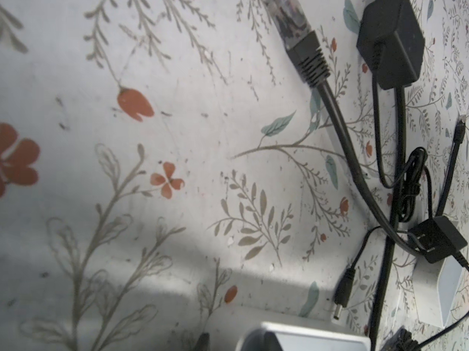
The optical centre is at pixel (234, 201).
**Question:** Give me the position of the plug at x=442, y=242, taking the gripper's closed fingertip point as the reference, in centimetres along the camera axes (x right, y down, z forward).
**Answer:** 19.1, -1.8, 13.9

**Question:** Find the displacement vector from the gripper fingertips to the black power adapter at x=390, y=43, in centimetres, with components along the camera axes, x right, y down, z forward.
**Answer:** 10.2, -14.9, 7.2

